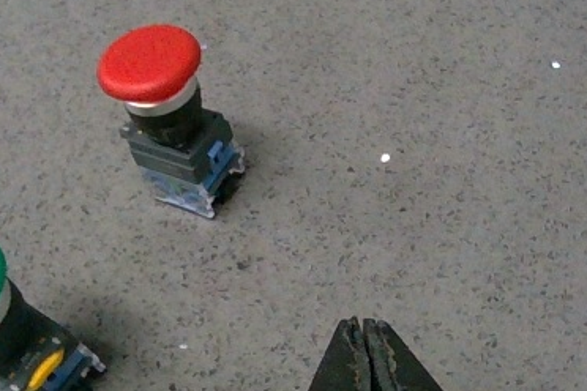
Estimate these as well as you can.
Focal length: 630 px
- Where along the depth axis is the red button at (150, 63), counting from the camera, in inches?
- 8.9 inches
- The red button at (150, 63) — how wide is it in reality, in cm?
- 3.6 centimeters
